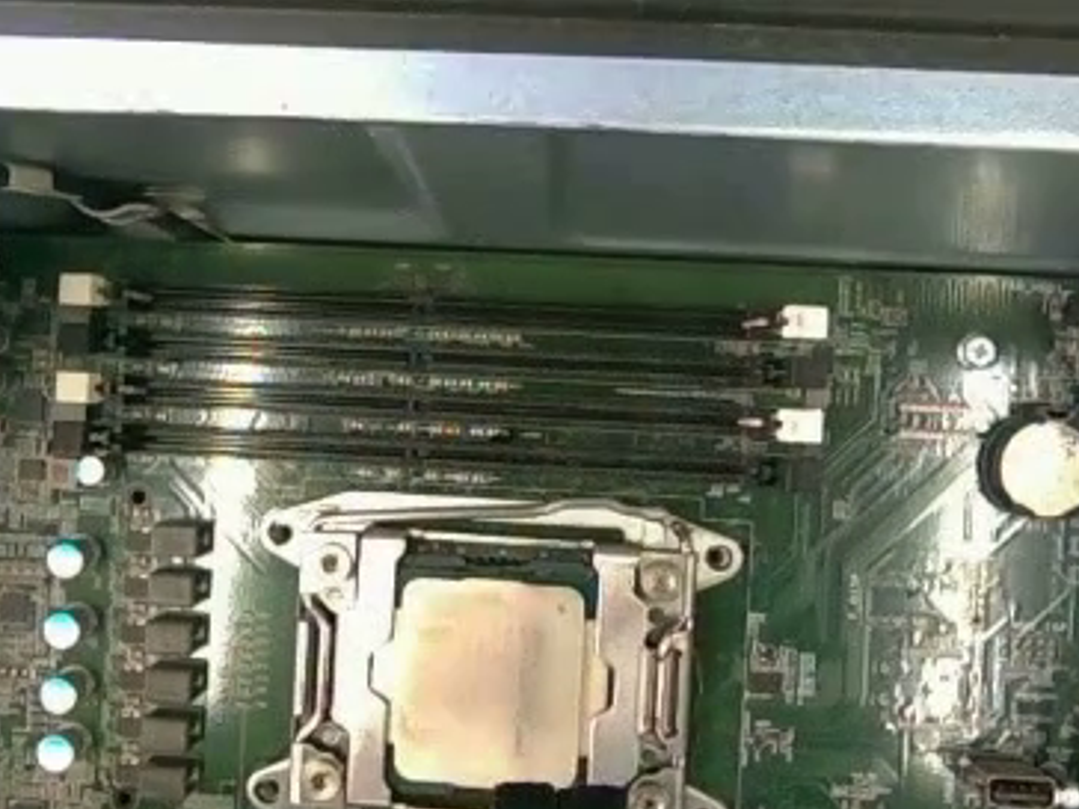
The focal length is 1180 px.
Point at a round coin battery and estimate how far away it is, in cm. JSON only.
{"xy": [1038, 463], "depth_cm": 24.2}
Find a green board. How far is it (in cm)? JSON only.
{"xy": [872, 641], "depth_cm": 24.8}
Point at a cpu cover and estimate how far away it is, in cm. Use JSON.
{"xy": [665, 686], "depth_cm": 24.4}
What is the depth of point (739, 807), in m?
0.249
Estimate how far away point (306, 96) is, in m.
0.106
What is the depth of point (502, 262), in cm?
25.3
